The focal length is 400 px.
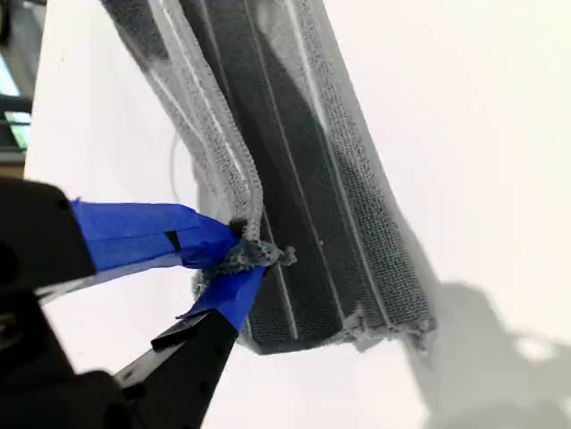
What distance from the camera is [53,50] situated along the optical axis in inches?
19.84

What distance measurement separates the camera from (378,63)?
204 millimetres

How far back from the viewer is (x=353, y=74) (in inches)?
8.31

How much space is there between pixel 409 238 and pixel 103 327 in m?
0.376

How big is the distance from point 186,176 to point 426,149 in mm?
200

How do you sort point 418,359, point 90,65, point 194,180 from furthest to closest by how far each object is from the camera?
point 90,65, point 194,180, point 418,359

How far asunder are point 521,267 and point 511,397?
0.189 feet

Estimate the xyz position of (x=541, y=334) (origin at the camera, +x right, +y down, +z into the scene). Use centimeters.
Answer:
(10.4, 5.0, 16.6)

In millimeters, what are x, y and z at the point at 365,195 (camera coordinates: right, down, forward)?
(36, -9, 188)

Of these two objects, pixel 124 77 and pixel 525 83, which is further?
pixel 124 77

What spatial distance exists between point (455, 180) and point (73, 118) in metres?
0.455

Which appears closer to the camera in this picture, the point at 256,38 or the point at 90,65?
the point at 256,38

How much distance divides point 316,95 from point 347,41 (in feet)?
0.133

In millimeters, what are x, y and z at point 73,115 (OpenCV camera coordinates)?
(-255, -116, 480)

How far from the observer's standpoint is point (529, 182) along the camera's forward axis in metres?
0.164

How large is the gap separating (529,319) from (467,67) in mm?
110

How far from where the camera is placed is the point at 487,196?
17.5cm

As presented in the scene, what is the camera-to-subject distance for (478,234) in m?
0.179

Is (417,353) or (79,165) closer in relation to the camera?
(417,353)

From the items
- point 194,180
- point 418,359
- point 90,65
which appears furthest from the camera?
point 90,65

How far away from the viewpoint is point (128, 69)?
0.372m

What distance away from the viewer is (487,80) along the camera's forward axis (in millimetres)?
172

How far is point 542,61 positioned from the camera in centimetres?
15.7
